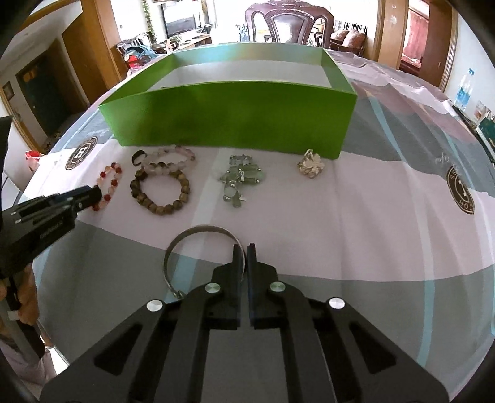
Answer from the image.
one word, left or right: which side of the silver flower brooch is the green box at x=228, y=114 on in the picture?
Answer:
left
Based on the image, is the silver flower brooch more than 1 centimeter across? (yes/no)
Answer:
yes
